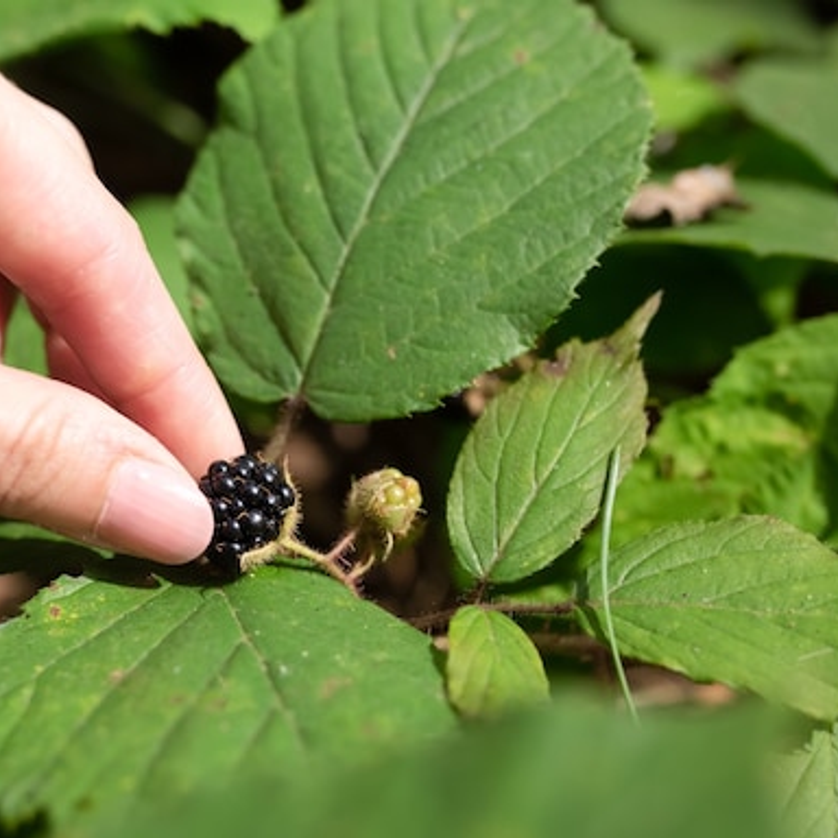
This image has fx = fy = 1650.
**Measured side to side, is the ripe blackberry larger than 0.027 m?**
nope

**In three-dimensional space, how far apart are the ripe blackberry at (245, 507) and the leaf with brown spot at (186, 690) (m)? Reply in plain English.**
Roughly 0.04 m.

